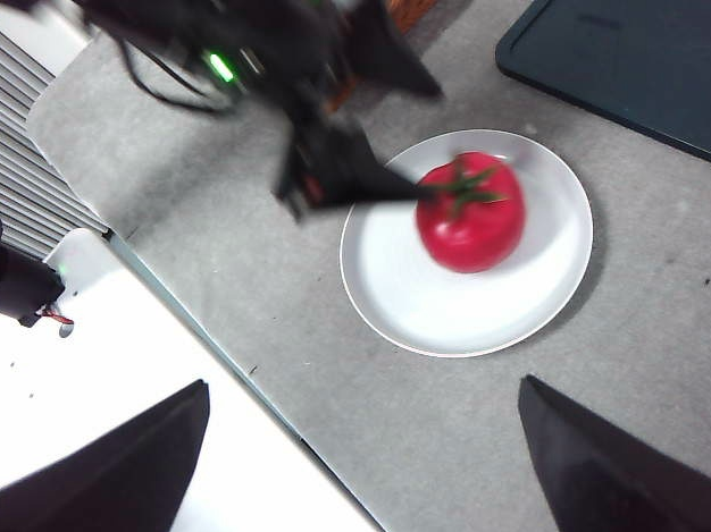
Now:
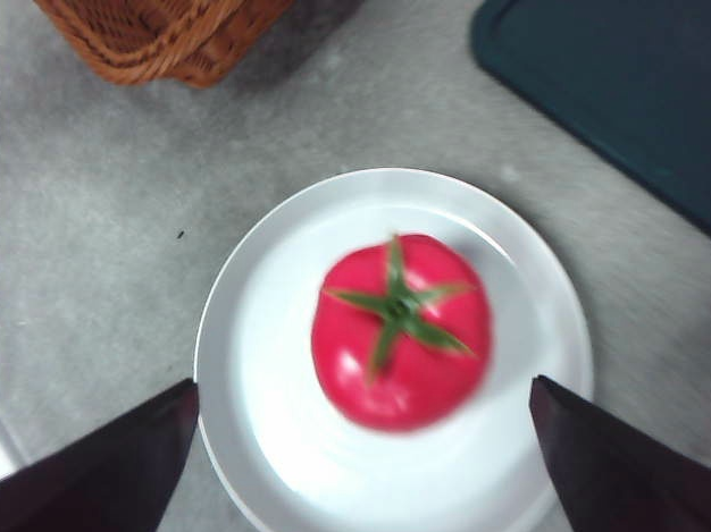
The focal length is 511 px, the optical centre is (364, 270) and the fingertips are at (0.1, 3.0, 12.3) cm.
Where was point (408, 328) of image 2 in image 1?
[471, 196]
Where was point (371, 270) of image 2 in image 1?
[446, 172]
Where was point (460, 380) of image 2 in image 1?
[506, 224]
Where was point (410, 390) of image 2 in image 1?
[477, 230]
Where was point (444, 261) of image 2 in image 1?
[489, 160]
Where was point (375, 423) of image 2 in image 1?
[459, 263]
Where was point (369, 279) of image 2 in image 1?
[445, 176]
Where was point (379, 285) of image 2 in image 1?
[452, 177]
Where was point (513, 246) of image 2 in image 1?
[535, 163]
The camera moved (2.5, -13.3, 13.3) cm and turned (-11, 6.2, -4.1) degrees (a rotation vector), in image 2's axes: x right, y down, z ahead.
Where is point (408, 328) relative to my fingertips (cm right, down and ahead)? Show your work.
In image 1: (471, 196)
Lens distortion: small
Corrected for the turn = (471, 196) rotated by (11, -6.2, 4.1) degrees = (427, 100)
Parallax in y = 100 - 328 = -228 px
Pixels from centre = 100 - 270 = -170 px
Depth = (focal length * move down - pixels from centre * move ahead) / parallax = (511 * (-13.3) - (-170) * 13.3) / (-228) = (-6796.3 - (-2261)) / (-228) = -4535.3 / (-228) = 19.9 cm
Right of the camera = (x - centre x) * depth / focal length = (408 - 364) * 19.9 / 511 = 1.7 cm
Down from the camera = (y - centre y) * depth / focal length = (328 - 270) * 19.9 / 511 = 2.3 cm
Offset = (right, down, depth) - fingertips = (1.7, 2.3, 19.9) - (0.1, 3.0, 12.3) = (1.6, -0.7, 7.6) cm
Would closing now pinch that exact spot? no
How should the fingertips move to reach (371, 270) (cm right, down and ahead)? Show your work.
In image 1: (446, 172)
Lens distortion: small
Corrected for the turn = (446, 172) rotated by (11, -6.2, 4.1) degrees = (404, 72)
Parallax in y = 72 - 270 = -198 px
Pixels from centre = 72 - 270 = -198 px
Depth = (focal length * move down - pixels from centre * move ahead) / parallax = (511 * (-13.3) - (-198) * 13.3) / (-198) = (-6796.3 - (-2633.4)) / (-198) = -4162.9 / (-198) = 21.0 cm
Right of the camera = (x - centre x) * depth / focal length = (371 - 364) * 21.0 / 511 = 0.3 cm
Down from the camera = (y - centre y) * depth / focal length = (270 - 270) * 21.0 / 511 = 0.0 cm
Offset = (right, down, depth) - fingertips = (0.3, 0.0, 21.0) - (0.1, 3.0, 12.3) = (0.2, -3.0, 8.7) cm
Would closing now pinch that exact spot? no
